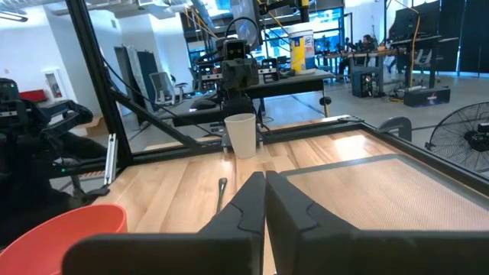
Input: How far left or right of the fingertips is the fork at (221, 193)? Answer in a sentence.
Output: The off-center distance of the fork at (221, 193) from the gripper centerline is 0.054 m to the left.
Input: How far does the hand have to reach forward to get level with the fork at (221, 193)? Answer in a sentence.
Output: Measured along the approach axis, the fingertips are short of the fork at (221, 193) by 0.344 m.
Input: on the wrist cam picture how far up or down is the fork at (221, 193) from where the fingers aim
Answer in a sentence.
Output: In gripper coordinates, the vertical delta from the gripper's pointing axis to the fork at (221, 193) is 0.230 m down.
